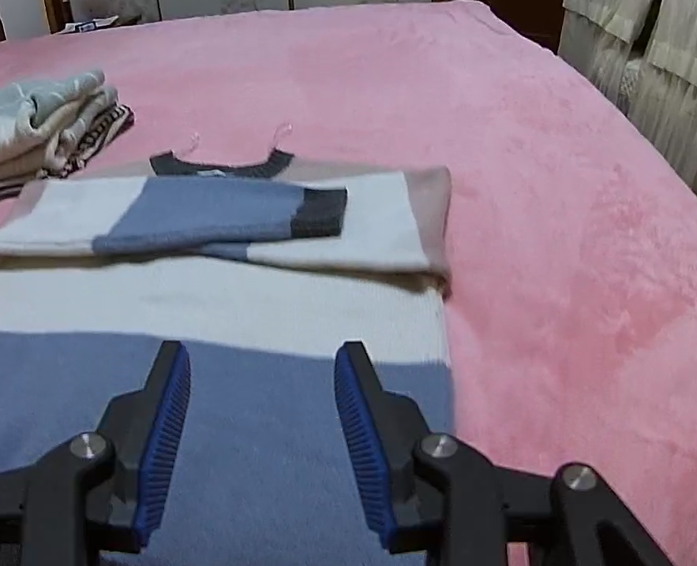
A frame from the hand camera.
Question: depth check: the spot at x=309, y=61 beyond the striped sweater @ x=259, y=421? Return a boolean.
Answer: True

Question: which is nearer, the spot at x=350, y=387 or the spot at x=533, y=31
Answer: The spot at x=350, y=387.

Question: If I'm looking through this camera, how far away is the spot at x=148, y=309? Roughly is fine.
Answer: 36 cm.

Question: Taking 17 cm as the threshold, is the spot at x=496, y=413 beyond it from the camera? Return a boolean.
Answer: True

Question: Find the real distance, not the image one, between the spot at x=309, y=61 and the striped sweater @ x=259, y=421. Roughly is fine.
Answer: 83 cm.

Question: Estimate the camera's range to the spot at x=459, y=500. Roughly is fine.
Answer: 7 cm.

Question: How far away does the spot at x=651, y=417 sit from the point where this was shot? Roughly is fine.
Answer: 28 cm.

